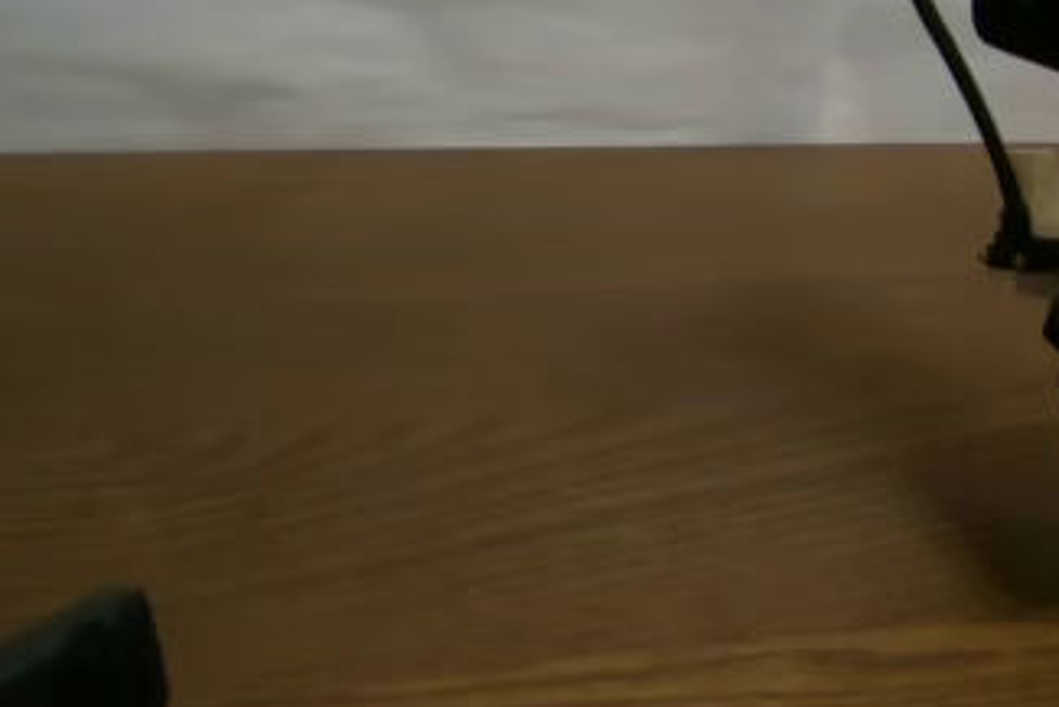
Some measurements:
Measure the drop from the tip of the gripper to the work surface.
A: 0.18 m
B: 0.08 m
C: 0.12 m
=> A
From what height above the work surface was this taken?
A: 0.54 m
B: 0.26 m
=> B
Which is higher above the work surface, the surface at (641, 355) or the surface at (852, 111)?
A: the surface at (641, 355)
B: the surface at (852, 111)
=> B
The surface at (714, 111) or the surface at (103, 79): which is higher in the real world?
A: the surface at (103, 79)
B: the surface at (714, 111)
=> A
